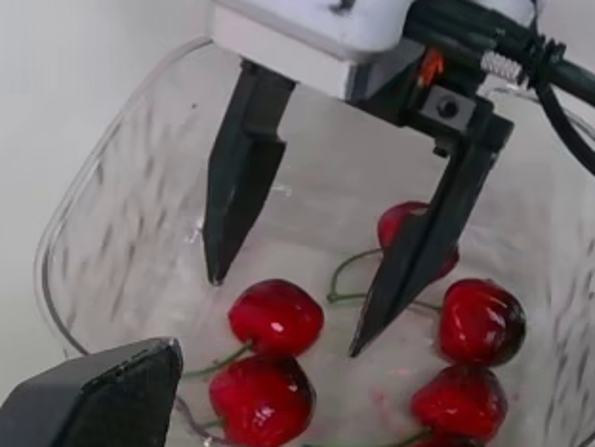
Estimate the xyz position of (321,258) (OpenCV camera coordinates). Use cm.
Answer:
(1.0, 1.4, 29.5)

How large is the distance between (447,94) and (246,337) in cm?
10.8

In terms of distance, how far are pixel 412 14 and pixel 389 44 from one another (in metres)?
0.026

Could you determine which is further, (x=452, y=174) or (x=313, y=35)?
(x=452, y=174)

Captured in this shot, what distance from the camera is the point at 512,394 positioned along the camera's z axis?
0.259 m

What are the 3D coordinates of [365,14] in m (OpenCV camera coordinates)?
(0.013, -0.038, 0.143)

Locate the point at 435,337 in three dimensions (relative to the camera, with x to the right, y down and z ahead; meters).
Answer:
(0.052, 0.042, 0.274)

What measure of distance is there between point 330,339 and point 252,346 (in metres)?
0.031

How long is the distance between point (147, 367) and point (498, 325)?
0.601 ft

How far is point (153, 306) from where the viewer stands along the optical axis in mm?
271

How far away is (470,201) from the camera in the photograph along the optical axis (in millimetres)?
213

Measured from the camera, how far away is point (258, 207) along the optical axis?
262 mm

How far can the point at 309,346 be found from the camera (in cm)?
26.0

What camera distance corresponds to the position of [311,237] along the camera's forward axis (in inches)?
11.87

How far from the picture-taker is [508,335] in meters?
0.249

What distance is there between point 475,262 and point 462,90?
0.376 ft

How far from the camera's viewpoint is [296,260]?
0.293m

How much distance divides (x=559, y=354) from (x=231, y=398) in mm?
126

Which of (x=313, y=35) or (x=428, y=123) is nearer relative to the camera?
(x=313, y=35)

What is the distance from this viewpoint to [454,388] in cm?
23.4
